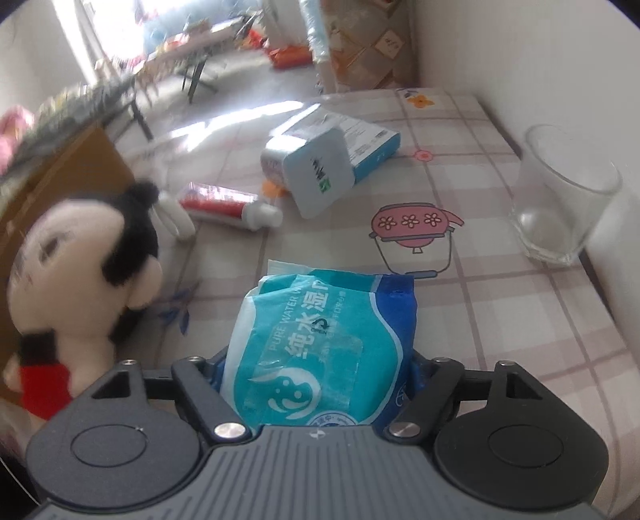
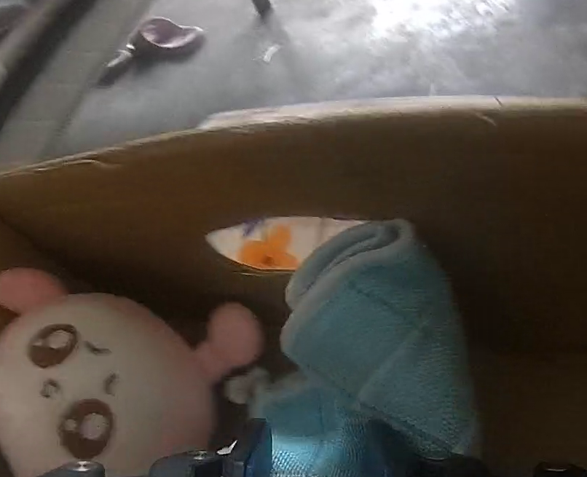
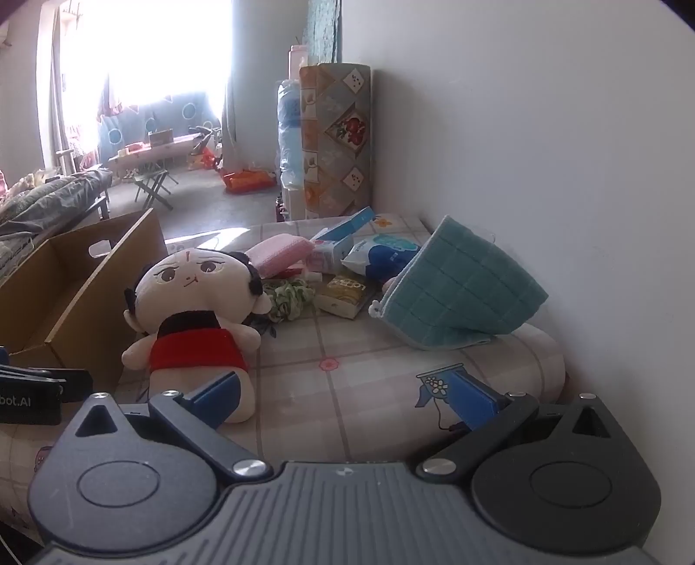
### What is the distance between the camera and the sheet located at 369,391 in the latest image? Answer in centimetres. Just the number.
29.1

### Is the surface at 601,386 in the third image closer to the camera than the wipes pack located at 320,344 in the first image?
No.

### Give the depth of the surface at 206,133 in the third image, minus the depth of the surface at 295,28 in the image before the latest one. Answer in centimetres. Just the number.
179.8

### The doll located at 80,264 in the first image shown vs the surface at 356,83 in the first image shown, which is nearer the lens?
doll located at 80,264 in the first image shown

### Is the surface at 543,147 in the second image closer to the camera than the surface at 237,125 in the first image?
Yes.

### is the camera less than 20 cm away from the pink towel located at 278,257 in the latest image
No.

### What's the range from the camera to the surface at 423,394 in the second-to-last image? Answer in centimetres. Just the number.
10.6

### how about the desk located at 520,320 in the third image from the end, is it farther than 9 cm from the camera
Yes.

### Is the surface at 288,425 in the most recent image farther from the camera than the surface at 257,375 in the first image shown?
Yes.

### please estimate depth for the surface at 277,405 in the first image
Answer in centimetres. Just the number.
9.5

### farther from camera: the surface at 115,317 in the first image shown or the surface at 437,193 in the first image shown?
surface at 437,193 in the first image shown

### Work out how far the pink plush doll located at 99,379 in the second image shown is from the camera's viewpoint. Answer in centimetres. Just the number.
16.2

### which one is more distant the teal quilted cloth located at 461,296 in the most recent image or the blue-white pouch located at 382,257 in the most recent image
blue-white pouch

